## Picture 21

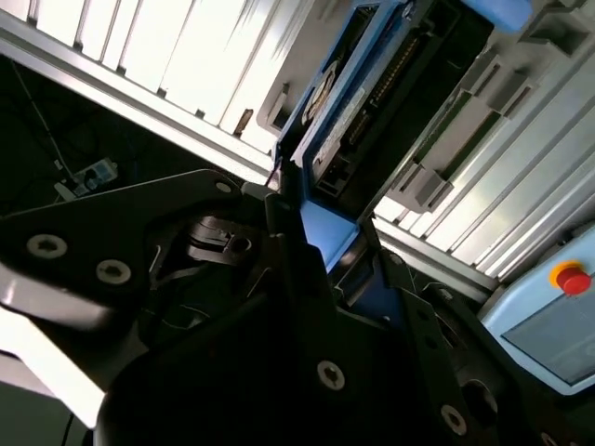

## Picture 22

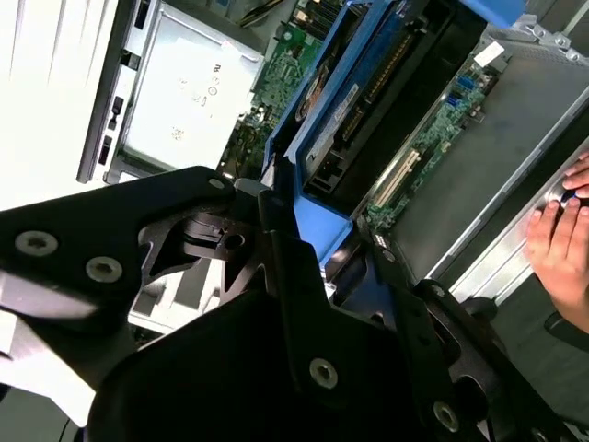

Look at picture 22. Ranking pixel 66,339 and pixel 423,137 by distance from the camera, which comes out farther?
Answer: The more distant is pixel 423,137.
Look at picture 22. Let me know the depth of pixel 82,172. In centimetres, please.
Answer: That's 29.5 cm.
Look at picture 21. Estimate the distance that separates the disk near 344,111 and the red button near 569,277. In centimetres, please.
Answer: Estimated: 38.5 cm.
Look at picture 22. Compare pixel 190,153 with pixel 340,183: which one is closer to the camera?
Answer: The closer one is pixel 340,183.
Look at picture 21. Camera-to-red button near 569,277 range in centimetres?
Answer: It's about 38.6 cm away.
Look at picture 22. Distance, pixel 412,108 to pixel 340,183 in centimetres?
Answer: I'd say 3.6 cm.
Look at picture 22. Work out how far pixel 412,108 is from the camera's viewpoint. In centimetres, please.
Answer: 12.2 cm, roughly.
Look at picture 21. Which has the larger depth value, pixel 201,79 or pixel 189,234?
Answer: It would be pixel 201,79.
